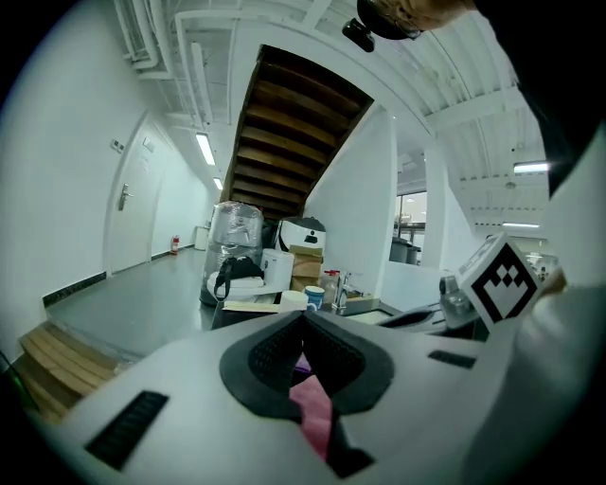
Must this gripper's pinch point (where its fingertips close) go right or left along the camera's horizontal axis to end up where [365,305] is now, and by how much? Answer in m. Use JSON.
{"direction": "right", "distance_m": 0.310}

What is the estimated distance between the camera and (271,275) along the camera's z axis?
1171mm

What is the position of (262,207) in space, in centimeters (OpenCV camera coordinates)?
(-68.6, -58.7, 241.5)

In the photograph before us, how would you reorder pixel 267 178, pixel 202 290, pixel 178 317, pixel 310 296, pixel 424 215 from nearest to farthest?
pixel 310 296, pixel 178 317, pixel 202 290, pixel 267 178, pixel 424 215

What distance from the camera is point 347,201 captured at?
1.627 meters

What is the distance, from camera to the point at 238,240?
1337mm

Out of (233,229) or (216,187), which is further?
(216,187)

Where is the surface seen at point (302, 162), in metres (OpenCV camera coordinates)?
(0.007, -1.149, 1.922)

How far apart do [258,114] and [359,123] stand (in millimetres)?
1301

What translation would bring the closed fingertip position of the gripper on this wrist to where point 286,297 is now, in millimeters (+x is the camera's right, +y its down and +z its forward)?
(-53, 111, 289)

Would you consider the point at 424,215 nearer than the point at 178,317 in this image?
No

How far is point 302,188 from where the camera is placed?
2.241 meters

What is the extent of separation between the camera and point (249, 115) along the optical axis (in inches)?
47.94

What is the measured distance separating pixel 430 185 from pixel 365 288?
1586 millimetres

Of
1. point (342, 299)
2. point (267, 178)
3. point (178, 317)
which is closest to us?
point (342, 299)

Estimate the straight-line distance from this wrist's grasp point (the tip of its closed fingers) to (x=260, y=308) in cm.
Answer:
42.1

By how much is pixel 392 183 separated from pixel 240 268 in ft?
4.805

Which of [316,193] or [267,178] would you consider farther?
[316,193]

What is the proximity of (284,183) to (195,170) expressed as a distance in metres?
2.860

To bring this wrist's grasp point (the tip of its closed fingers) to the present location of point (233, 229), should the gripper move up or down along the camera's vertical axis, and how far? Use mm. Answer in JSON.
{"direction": "up", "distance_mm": 169}

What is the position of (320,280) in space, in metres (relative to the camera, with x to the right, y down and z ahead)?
(0.185, 0.395, 1.397)

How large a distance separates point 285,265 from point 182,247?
3.735 meters

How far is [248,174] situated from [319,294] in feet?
6.560

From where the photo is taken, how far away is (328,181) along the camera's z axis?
2.095m

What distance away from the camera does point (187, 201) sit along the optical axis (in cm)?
300.9

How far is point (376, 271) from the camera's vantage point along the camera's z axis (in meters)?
1.128

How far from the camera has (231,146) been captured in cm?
255.7
